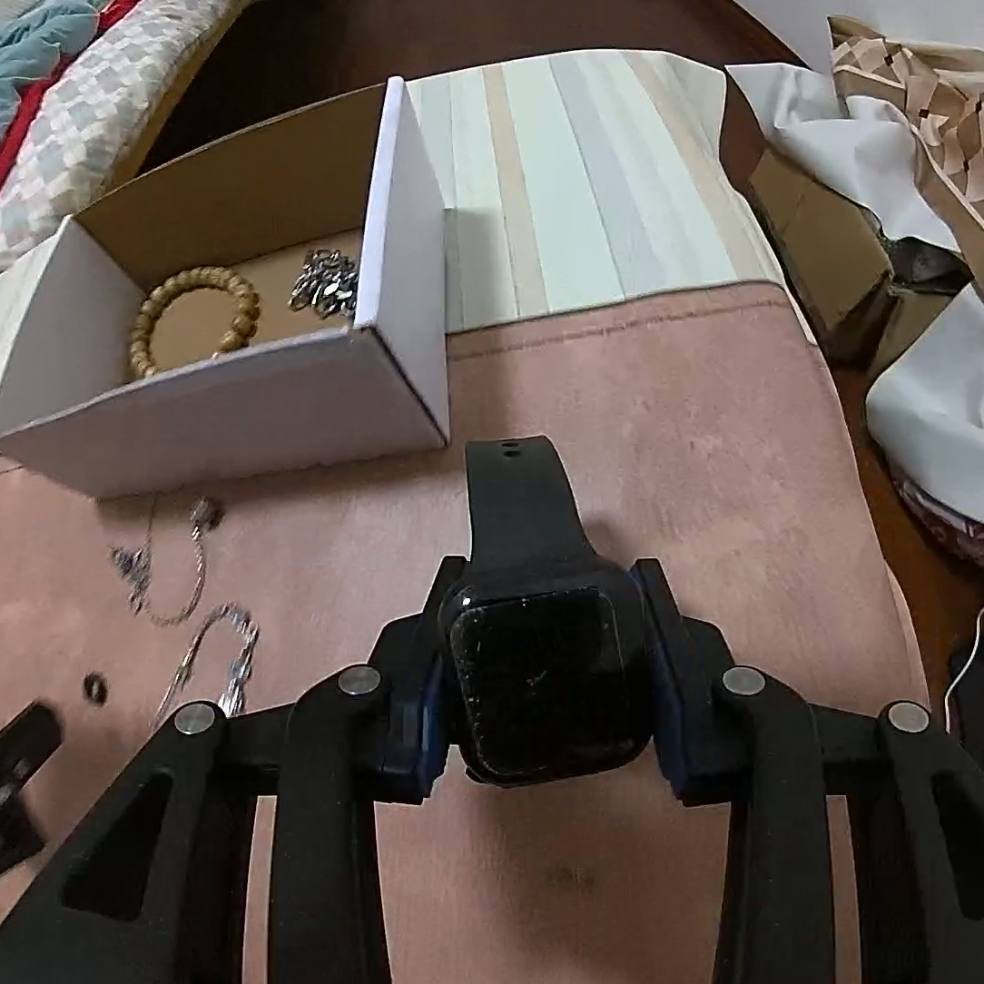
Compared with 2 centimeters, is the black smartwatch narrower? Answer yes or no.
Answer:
no
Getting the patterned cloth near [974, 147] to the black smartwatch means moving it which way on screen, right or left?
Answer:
left
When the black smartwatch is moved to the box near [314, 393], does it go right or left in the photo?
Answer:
left
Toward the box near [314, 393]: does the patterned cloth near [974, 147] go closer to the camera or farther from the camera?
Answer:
closer
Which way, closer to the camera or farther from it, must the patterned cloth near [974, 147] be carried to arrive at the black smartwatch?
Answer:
closer
